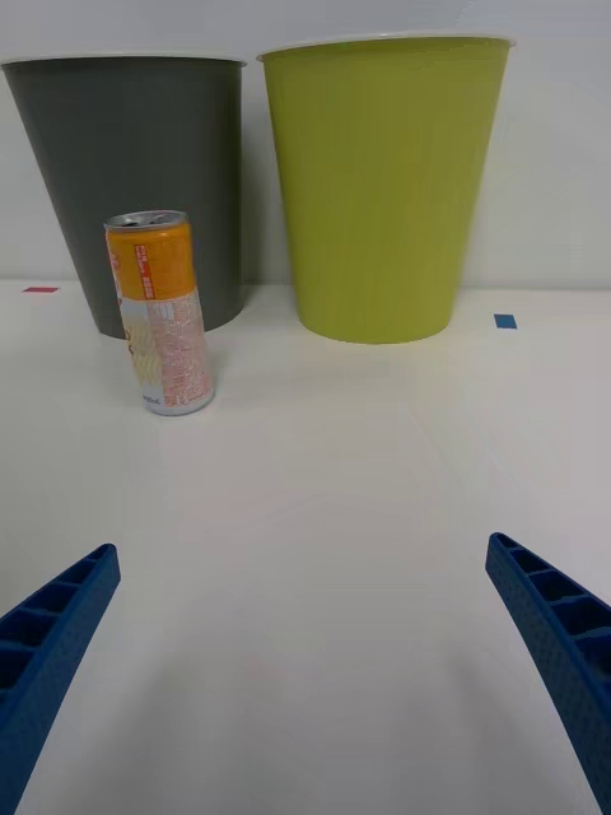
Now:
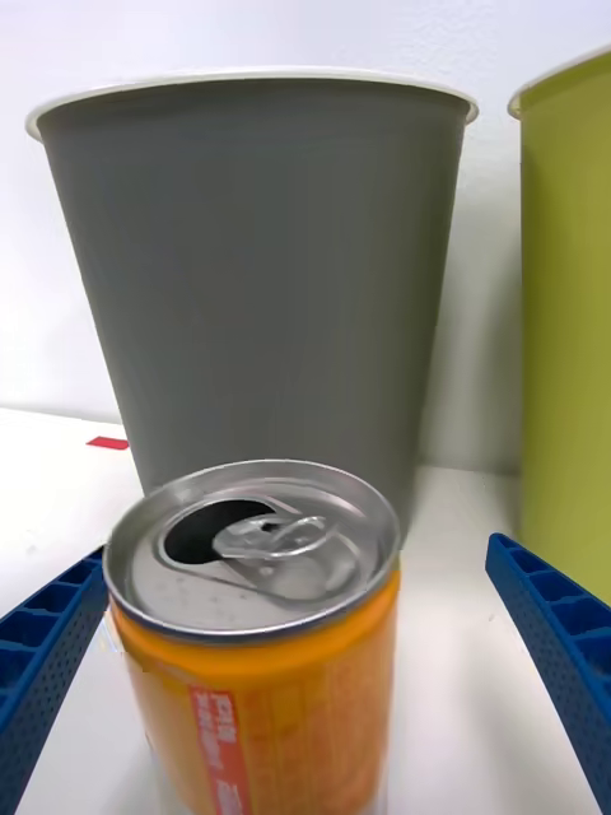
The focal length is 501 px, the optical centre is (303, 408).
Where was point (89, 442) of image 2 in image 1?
[25, 290]
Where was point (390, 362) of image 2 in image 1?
[210, 198]
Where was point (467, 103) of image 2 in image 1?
[237, 61]
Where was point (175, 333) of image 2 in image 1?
[98, 181]
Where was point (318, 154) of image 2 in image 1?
[159, 90]
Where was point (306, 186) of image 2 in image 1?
[155, 105]
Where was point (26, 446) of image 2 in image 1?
out of view
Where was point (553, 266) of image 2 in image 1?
[278, 145]
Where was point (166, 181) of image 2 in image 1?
[87, 102]
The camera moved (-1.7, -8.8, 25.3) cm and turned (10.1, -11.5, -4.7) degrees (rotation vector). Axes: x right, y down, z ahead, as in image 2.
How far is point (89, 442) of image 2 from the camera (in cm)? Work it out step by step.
In image 1: (25, 290)
Lens distortion: small
Without the rotation = (25, 290) rotated by (-10.1, 11.5, 4.7) degrees = (156, 370)
Disparity in y = 370 - 442 = -72 px
Pixels from centre = 370 - 408 = -38 px
Depth = (focal length * move down - pixels from centre * move ahead) / disparity = (501 * (-8.8) - (-38) * 25.3) / (-72) = (-4408.8 - (-961.4)) / (-72) = -3447.4 / (-72) = 47.9 cm
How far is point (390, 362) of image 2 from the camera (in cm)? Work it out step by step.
In image 1: (210, 198)
Lens distortion: small
Without the rotation = (210, 198) rotated by (-10.1, 11.5, 4.7) degrees = (327, 295)
Disparity in y = 295 - 362 = -67 px
Pixels from centre = 295 - 408 = -113 px
Depth = (focal length * move down - pixels from centre * move ahead) / disparity = (501 * (-8.8) - (-113) * 25.3) / (-67) = (-4408.8 - (-2858.9)) / (-67) = -1549.9 / (-67) = 23.1 cm
